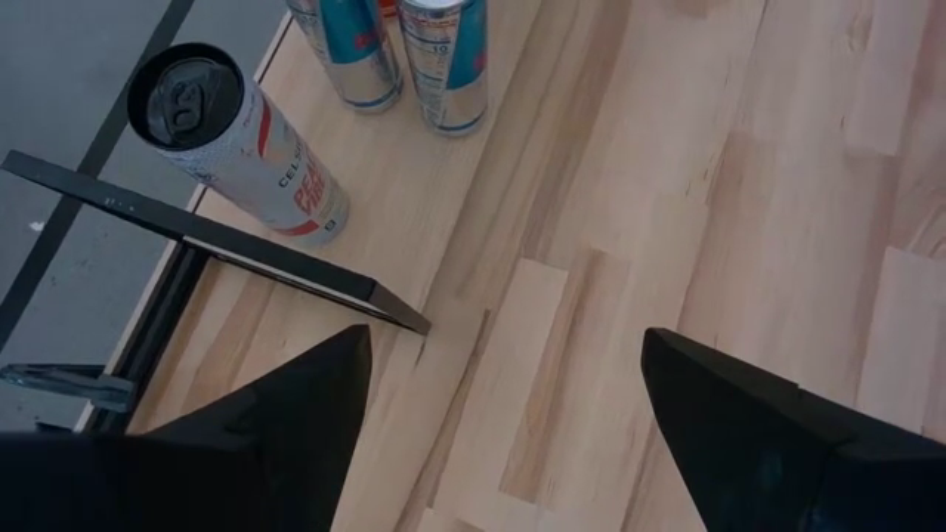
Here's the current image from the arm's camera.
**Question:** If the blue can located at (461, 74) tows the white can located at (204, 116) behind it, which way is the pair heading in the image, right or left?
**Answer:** right

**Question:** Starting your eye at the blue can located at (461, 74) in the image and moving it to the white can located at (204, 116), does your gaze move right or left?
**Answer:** left

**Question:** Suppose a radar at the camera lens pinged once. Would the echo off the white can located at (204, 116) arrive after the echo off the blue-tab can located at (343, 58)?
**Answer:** no

